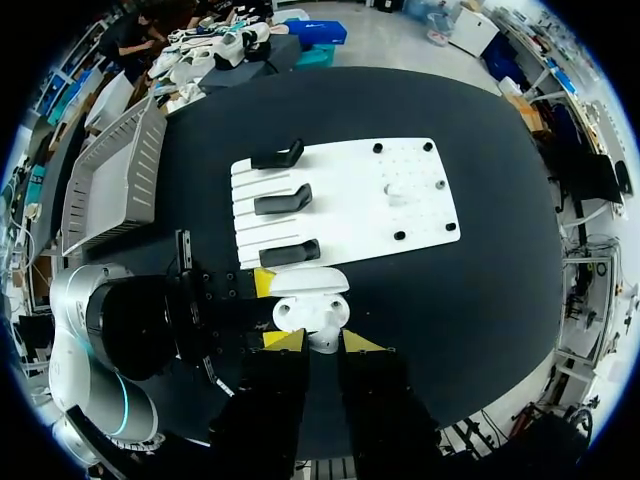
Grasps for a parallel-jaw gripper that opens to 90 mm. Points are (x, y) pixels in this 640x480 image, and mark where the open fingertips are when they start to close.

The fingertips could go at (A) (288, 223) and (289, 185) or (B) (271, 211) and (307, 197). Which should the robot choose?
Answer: A

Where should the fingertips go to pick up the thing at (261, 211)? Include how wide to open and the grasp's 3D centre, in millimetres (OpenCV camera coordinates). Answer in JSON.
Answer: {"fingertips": [[283, 189], [288, 222]], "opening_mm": 42, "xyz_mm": [-46, -54, 245]}

